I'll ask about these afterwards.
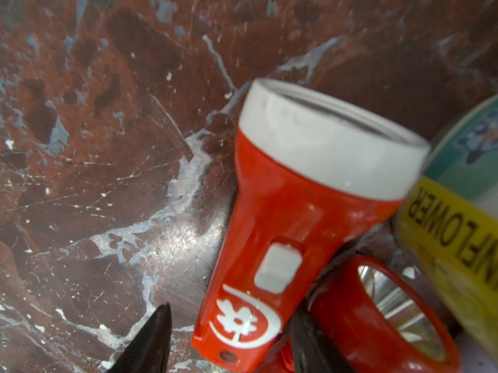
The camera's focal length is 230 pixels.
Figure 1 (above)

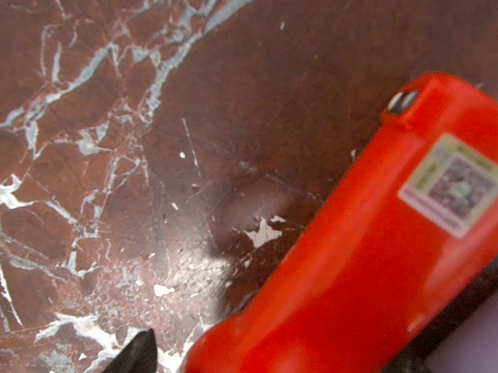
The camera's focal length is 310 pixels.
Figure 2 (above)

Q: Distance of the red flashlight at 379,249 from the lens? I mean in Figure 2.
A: 2.7 inches.
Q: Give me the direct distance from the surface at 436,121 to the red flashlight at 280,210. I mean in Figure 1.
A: 2.9 inches.
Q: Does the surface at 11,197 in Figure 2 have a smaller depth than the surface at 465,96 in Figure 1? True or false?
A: False.
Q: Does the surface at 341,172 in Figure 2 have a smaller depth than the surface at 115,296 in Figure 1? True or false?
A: True.
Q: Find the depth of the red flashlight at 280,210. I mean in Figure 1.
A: 2.3 inches.
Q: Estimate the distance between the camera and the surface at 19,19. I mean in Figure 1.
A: 3.0 inches.
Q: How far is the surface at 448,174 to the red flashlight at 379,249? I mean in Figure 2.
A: 0.8 inches.
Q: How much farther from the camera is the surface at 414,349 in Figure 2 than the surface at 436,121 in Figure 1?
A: 0.8 inches.
